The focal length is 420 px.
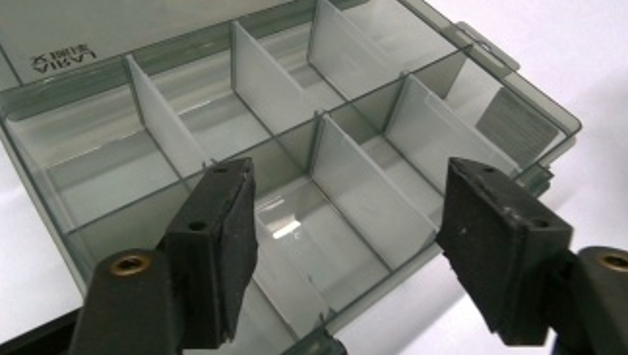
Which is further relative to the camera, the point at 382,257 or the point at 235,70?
the point at 235,70

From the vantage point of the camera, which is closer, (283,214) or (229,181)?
(229,181)

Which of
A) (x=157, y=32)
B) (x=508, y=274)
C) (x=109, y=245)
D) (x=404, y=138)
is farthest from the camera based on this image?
(x=157, y=32)

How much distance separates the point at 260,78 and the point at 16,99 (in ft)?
0.299

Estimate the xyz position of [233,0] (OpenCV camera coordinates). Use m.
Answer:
(-0.049, -0.109, 0.264)

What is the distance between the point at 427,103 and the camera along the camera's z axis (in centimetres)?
18.2

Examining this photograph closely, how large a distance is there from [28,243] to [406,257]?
0.471 ft

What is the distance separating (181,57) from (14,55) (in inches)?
3.20

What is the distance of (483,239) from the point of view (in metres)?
0.085

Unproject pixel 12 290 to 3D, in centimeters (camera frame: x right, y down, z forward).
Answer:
(-10.7, 4.0, 14.9)

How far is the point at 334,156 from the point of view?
0.168m

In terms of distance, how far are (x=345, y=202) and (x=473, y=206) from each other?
9.2 centimetres

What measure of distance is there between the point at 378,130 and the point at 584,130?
0.433 feet

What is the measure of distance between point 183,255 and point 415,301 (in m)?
0.119

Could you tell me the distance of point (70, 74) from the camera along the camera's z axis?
15.8cm

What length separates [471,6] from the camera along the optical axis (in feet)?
1.003

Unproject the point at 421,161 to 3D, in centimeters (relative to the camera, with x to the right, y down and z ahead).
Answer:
(5.2, -0.7, 20.1)

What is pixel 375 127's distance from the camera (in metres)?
0.202

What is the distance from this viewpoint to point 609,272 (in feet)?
0.214

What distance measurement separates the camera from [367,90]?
21.0 centimetres

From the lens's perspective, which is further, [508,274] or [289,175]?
[289,175]

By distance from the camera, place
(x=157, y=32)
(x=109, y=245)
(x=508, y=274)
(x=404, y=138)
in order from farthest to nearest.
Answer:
1. (x=157, y=32)
2. (x=404, y=138)
3. (x=109, y=245)
4. (x=508, y=274)

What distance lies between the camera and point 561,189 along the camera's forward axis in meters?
0.215
